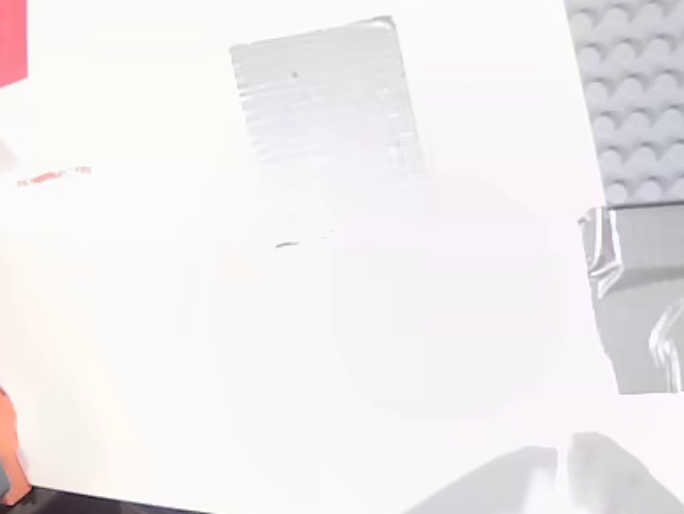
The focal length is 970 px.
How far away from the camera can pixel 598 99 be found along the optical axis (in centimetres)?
20.8

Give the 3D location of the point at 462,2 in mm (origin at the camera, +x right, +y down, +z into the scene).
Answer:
(27, -60, 218)

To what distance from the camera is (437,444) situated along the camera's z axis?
268 millimetres

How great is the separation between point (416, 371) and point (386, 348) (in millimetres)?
10

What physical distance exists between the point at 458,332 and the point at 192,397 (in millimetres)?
103

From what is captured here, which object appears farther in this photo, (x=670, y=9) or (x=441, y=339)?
(x=441, y=339)

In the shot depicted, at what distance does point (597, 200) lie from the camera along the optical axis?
21.9 centimetres

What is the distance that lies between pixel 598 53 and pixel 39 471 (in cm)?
29.1

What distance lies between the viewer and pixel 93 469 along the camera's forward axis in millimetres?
355

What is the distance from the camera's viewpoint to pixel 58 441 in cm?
36.1

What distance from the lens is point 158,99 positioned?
0.272m

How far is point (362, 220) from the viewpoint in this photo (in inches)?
9.96

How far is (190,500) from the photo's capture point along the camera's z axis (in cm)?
33.1

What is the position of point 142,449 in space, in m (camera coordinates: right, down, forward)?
(-0.074, 0.069, 0.334)

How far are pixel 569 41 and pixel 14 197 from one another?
204 mm

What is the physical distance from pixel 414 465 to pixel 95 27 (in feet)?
0.535

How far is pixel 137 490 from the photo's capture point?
1.134 ft

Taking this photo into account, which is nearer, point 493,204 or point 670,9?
point 670,9

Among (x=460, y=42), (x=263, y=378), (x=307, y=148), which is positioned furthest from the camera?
(x=263, y=378)

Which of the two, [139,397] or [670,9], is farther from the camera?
[139,397]

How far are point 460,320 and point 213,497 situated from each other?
0.417 feet

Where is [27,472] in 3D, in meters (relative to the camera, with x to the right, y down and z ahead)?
(-0.142, 0.092, 0.384)

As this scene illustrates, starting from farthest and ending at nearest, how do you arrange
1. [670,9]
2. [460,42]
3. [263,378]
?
[263,378] → [460,42] → [670,9]
